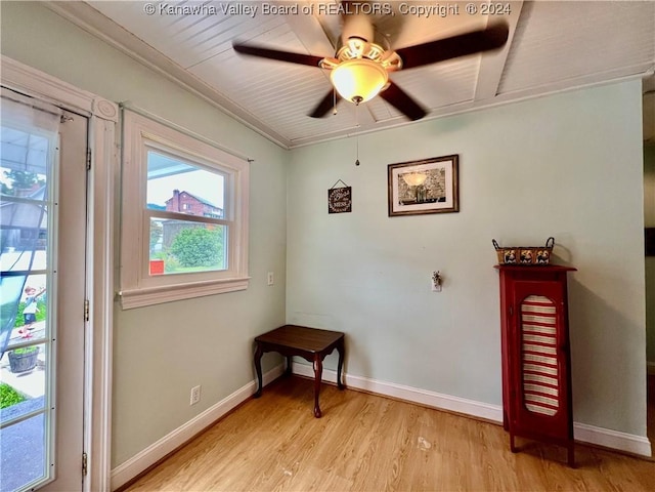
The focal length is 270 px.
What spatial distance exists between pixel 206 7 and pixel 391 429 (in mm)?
2791

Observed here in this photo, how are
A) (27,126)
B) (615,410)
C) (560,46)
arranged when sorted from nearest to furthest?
(27,126) < (560,46) < (615,410)

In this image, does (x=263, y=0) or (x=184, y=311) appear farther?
(x=184, y=311)

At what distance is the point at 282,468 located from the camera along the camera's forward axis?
1.63m

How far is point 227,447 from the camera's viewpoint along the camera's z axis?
1804 mm

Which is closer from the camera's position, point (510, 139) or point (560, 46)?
point (560, 46)

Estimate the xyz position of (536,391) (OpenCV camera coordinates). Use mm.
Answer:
(1320, 913, 1694)

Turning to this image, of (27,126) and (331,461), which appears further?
(331,461)

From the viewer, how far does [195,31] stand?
1.42 metres

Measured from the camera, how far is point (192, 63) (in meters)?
1.65

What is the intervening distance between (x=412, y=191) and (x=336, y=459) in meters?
2.06

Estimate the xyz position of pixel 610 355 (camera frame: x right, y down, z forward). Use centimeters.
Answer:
(189, 73, 179)

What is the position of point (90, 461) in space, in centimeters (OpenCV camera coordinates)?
(-121, 110, 138)

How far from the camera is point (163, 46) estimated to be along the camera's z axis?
1.52 m

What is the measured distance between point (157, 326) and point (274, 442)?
1.11 meters

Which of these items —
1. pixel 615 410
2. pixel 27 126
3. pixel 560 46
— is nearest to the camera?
pixel 27 126

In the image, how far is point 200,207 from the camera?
2.04 meters

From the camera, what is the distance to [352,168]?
8.54 feet

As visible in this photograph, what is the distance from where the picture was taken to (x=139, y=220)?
161 cm

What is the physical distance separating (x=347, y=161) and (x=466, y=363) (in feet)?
6.70

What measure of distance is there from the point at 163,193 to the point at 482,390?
274 cm

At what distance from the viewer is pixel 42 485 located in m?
1.24

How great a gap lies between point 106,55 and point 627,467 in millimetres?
3829
